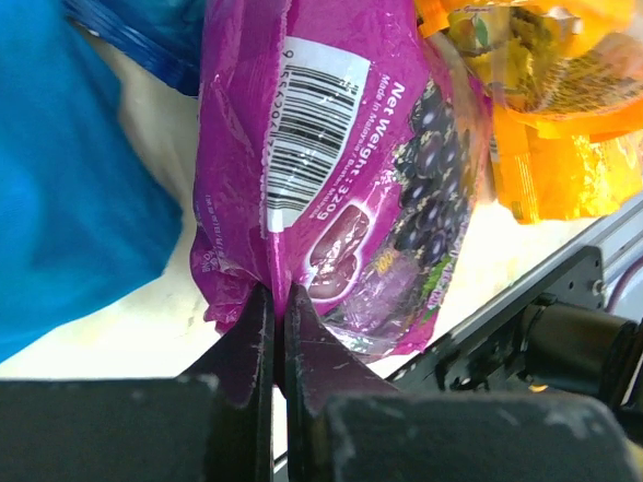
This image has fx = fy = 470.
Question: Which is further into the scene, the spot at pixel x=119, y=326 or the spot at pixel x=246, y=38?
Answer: The spot at pixel x=119, y=326.

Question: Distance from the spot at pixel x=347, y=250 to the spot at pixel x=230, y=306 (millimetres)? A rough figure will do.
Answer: 38 millimetres.

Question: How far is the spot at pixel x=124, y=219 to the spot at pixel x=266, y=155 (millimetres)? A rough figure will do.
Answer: 75 millimetres.

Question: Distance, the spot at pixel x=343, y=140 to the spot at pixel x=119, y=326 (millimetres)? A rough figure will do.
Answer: 127 millimetres.

